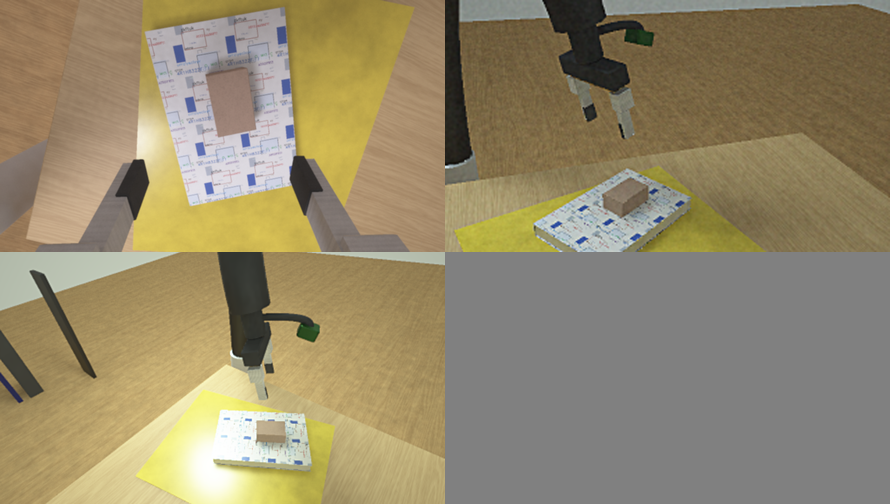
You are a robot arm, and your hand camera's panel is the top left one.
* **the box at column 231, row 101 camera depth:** 244 millimetres
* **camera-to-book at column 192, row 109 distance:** 273 millimetres
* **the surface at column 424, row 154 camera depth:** 354 millimetres
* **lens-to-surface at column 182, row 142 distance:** 285 millimetres
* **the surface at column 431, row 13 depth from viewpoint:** 290 millimetres
